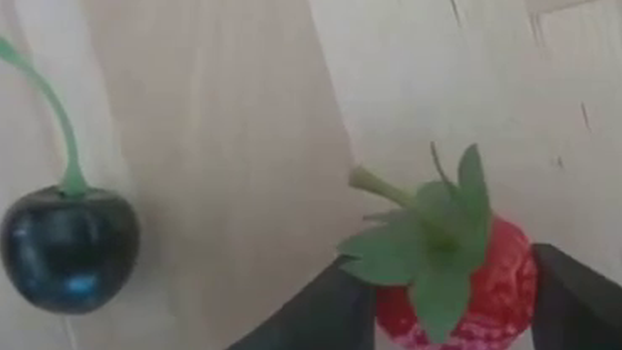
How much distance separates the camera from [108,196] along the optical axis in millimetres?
118

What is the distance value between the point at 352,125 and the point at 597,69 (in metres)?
0.06

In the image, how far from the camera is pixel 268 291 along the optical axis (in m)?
0.12

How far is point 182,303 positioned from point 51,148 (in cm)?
4.3

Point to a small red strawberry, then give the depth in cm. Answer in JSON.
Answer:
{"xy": [458, 286], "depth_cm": 9.3}

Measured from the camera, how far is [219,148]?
0.12 m

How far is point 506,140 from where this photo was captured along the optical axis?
118 millimetres

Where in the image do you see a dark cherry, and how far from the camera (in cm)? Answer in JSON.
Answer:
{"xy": [68, 246], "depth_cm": 10.7}

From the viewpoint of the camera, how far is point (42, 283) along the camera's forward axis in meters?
0.11

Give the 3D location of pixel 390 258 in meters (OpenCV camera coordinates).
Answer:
(0.015, 0.015, 0.098)

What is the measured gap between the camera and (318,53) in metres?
0.12

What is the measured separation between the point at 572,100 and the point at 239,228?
0.08 m

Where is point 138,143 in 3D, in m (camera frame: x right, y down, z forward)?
(-0.036, -0.007, 0.124)

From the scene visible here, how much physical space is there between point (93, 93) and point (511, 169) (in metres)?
0.09

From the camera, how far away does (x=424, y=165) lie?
119 millimetres

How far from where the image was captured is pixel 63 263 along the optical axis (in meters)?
0.11
